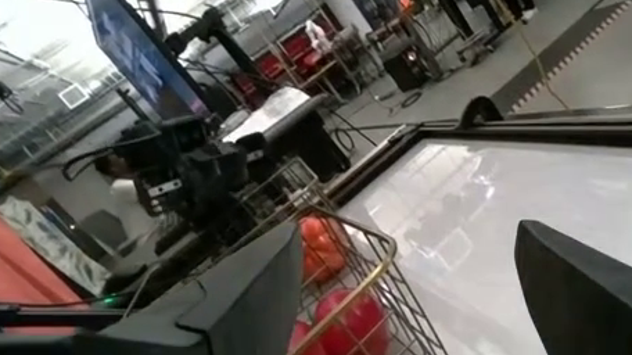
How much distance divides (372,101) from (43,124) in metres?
3.109

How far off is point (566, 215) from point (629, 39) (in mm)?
2906

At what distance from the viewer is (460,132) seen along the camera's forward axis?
0.673m

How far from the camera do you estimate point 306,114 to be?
125.4 centimetres

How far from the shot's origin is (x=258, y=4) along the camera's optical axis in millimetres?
4541

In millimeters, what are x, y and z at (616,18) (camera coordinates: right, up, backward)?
(2124, 1126, -2953)

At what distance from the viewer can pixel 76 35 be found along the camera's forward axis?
4.339 m

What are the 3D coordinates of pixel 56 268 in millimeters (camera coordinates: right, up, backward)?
(-1882, -662, -3548)

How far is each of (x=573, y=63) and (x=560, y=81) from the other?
22.9 centimetres

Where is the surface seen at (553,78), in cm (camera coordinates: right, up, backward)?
(156.4, 65.2, -280.7)

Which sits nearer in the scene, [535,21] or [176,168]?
[176,168]

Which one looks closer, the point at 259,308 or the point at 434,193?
the point at 259,308

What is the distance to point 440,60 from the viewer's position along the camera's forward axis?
14.073 ft

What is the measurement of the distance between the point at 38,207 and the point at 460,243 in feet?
13.841

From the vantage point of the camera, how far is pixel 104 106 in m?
4.466

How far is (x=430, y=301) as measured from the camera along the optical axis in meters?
0.397

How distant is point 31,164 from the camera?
171.65 inches

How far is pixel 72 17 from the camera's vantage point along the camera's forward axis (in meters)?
4.300

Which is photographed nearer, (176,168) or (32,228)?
(176,168)

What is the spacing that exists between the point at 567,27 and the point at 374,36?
1.944 m

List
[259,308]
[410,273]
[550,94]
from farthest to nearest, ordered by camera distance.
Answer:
[550,94]
[410,273]
[259,308]

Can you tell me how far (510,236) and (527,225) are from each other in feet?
1.077

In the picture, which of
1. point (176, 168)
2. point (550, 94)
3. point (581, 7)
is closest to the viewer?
point (176, 168)
